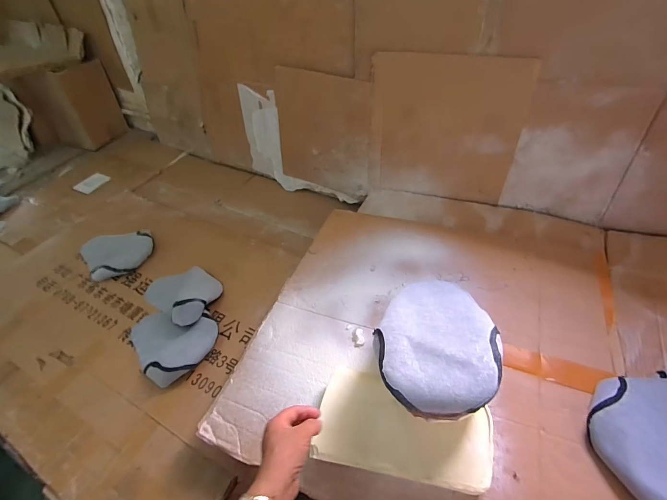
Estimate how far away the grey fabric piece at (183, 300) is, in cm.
101.1
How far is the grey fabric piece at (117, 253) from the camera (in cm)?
117.0
